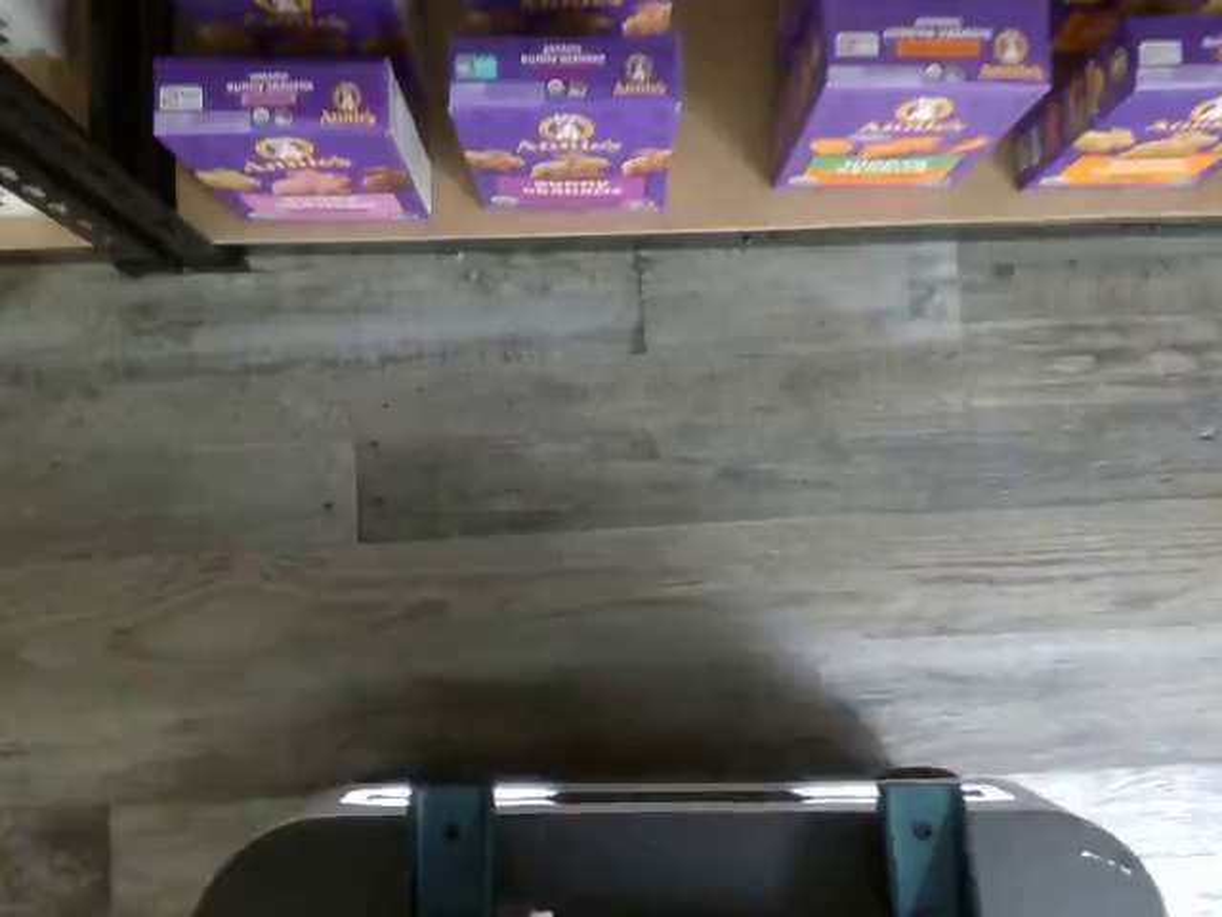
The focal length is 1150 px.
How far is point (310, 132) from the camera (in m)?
0.686
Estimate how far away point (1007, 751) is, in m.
0.918
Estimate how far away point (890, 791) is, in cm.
57.3
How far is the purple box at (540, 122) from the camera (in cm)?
70.8
